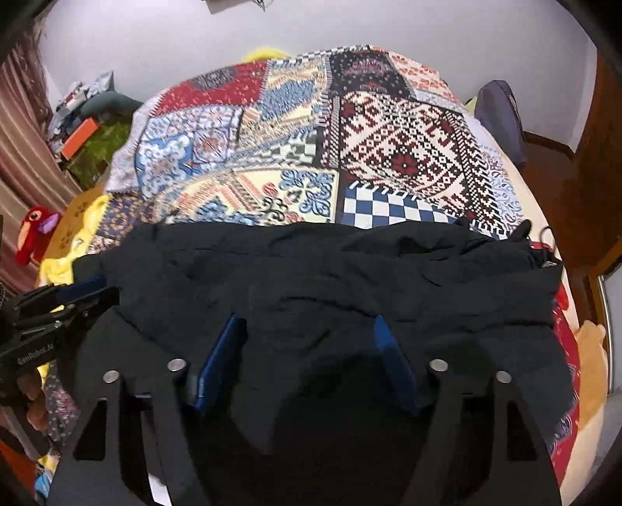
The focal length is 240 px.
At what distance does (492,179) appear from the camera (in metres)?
0.236

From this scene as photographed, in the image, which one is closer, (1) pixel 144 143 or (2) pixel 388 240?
(2) pixel 388 240

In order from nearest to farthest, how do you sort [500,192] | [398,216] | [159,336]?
[159,336] → [398,216] → [500,192]

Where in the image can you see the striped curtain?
[23, 155]

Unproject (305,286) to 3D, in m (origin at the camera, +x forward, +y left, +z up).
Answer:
(0.128, -0.001, -0.015)

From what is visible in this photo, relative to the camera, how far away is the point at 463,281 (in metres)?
0.130

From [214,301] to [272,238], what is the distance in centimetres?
5.4

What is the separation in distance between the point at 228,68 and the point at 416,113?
43.9 centimetres

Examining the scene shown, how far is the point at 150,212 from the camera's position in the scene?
28.2 cm

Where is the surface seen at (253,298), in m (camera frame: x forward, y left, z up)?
(0.128, 0.027, -0.022)

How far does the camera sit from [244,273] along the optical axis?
0.141 meters

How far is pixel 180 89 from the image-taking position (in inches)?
15.61

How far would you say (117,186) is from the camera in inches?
14.97

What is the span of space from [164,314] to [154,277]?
3.2cm

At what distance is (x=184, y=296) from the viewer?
0.130m

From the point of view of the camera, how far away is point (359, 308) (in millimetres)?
120

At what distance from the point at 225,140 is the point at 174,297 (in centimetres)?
34.2

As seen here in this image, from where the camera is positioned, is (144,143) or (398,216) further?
(144,143)
